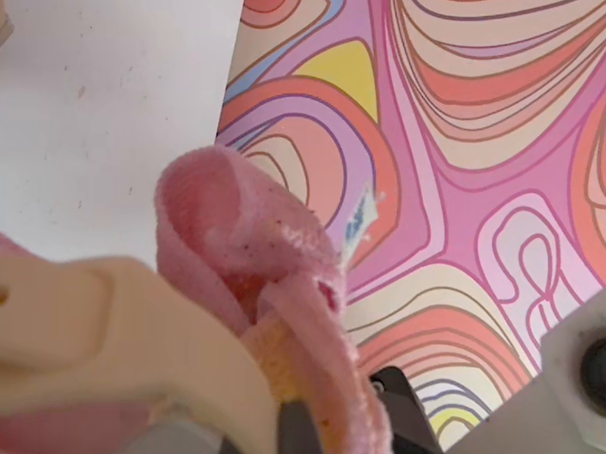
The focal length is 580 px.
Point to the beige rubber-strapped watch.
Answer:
(3, 336)

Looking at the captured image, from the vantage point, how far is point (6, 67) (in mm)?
272

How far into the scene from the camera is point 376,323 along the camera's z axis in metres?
0.718

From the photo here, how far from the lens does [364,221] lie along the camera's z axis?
705mm

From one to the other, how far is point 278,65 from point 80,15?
39.5 cm

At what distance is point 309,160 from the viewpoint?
0.706 m

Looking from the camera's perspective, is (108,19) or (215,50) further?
(215,50)

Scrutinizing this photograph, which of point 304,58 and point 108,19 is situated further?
point 304,58

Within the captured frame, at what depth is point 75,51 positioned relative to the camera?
327 mm

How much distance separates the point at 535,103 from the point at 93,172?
498 mm

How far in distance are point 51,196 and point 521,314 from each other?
533 millimetres

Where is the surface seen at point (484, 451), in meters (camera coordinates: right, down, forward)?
(0.059, 0.066, 0.213)

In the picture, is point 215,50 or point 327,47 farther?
point 327,47

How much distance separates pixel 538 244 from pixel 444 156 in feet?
0.438

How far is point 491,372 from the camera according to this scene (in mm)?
706

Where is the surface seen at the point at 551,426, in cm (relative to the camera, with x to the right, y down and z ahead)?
(7.4, 5.4, 19.5)

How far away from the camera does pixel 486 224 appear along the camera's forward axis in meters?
0.684

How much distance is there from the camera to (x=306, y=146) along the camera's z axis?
0.704 meters
